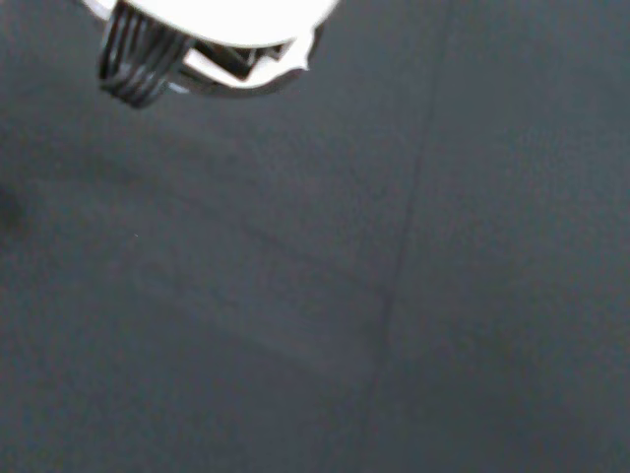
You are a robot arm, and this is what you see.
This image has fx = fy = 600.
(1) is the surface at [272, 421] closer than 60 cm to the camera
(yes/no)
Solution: yes
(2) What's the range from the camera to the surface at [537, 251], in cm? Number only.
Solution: 44.0
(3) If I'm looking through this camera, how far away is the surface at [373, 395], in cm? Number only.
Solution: 33.3
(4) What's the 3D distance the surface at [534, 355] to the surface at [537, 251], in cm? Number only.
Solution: 8.1
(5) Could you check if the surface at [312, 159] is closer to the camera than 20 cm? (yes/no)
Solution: no
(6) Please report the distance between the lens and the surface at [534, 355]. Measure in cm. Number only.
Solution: 39.9
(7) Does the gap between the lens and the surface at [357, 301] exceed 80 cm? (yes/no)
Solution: no
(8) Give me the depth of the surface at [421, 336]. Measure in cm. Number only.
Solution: 36.3
